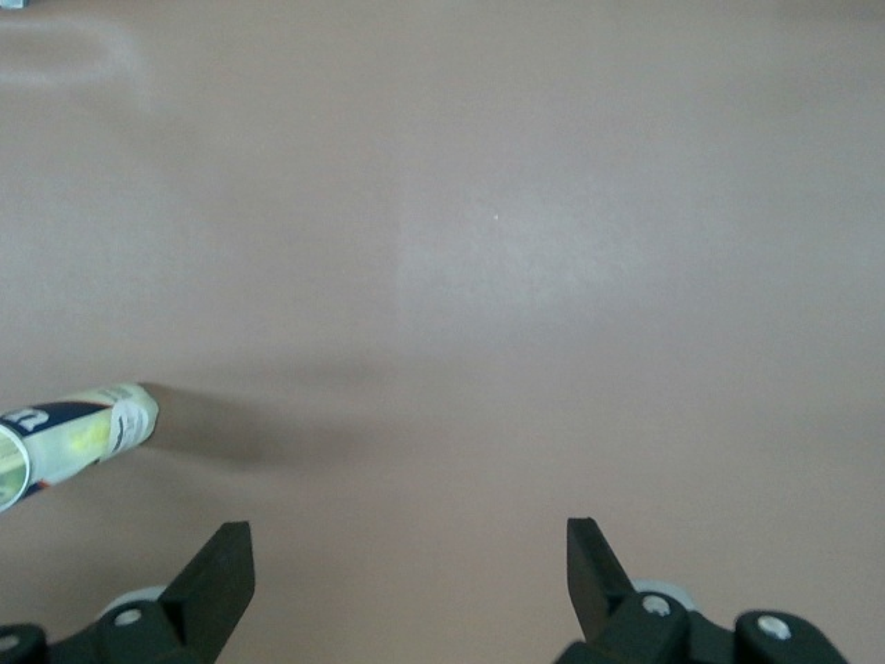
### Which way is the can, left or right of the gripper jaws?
left

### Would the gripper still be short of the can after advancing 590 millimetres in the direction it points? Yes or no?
no

